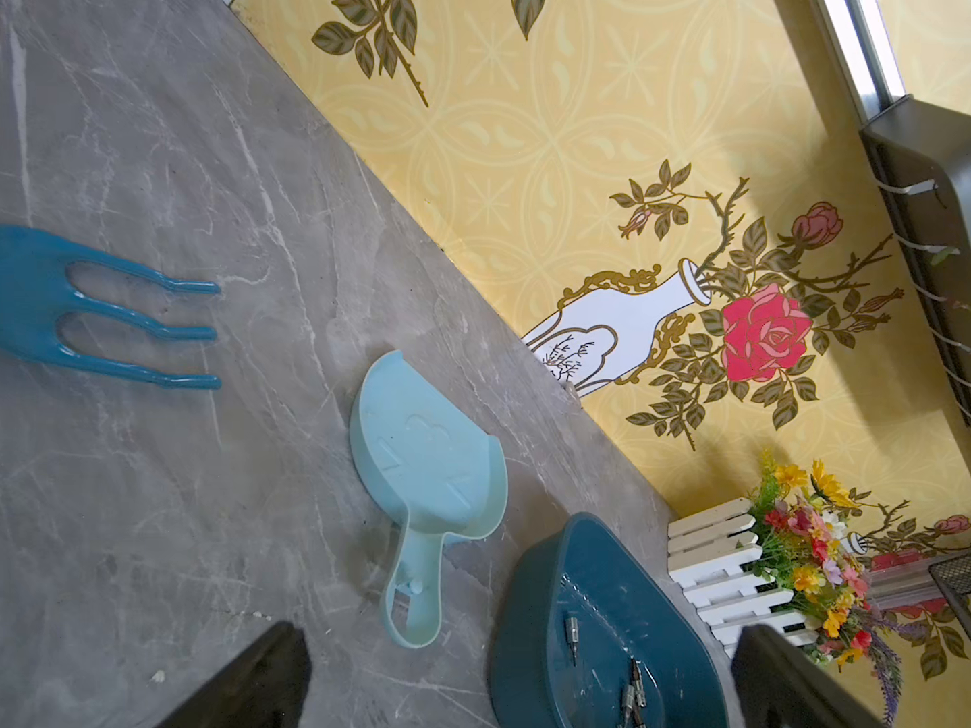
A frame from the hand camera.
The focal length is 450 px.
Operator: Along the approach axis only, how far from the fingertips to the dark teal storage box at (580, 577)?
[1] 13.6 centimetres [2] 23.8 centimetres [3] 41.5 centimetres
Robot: 2
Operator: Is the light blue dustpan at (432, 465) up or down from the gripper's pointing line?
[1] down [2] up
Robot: 1
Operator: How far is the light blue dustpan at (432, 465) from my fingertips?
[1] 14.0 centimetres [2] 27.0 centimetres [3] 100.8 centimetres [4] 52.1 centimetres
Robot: 2
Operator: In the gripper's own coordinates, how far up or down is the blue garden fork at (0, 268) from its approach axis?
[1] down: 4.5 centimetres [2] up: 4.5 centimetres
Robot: 2
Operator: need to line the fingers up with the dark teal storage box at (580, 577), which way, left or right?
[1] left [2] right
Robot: 2
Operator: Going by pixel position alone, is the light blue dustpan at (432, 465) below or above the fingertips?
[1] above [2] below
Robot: 1
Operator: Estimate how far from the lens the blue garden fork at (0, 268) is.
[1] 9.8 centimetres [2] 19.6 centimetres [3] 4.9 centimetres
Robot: 2
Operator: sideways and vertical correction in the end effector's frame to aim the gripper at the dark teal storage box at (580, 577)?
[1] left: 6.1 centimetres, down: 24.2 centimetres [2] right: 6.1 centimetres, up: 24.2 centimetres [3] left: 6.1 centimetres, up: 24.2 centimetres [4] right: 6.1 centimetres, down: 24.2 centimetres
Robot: 4
